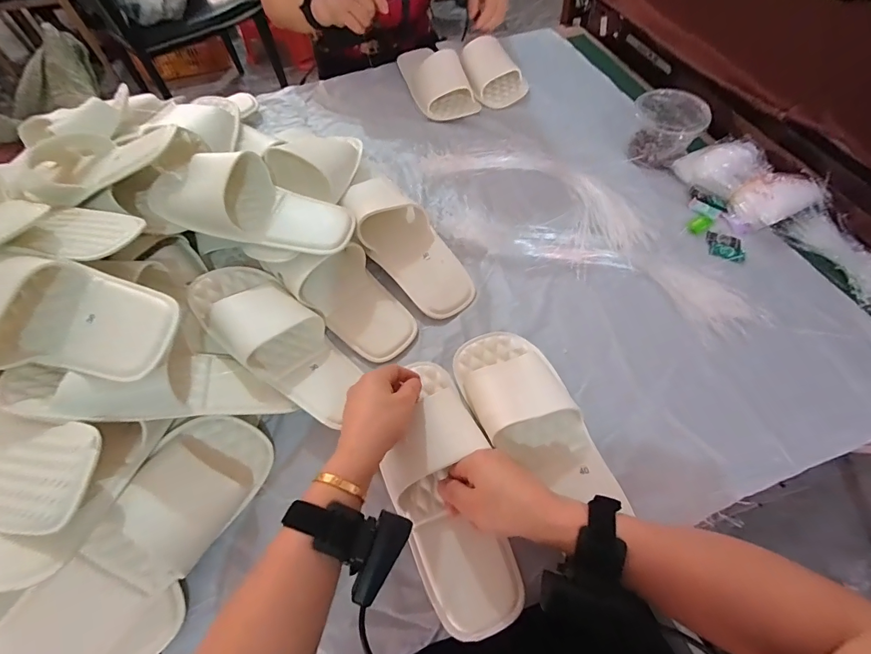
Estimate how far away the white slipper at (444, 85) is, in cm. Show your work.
Edge pixels: (422, 48), (454, 120)
Actual span parallel to the image plane ~ 15.4 cm
Span in pixels = sqrt((454 - 422)**2 + (120 - 48)**2) = 79 px
Focal length ~ 400 px
Depth = focal length * actual span / span in pixels = 400 * 15.4 / 79 = 78.0 cm
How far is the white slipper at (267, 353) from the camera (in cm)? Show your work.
Edge pixels: (192, 282), (343, 411)
Actual span parallel to the image plane ~ 24.9 cm
Span in pixels = sqrt((343 - 192)**2 + (411 - 282)**2) = 199 px
Depth = focal length * actual span / span in pixels = 400 * 24.9 / 199 = 50.1 cm
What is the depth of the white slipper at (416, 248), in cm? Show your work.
Edge pixels: (359, 182), (454, 315)
Actual span parallel to the image plane ~ 23.0 cm
Span in pixels = sqrt((454 - 359)**2 + (315 - 182)**2) = 163 px
Depth = focal length * actual span / span in pixels = 400 * 23.0 / 163 = 56.4 cm
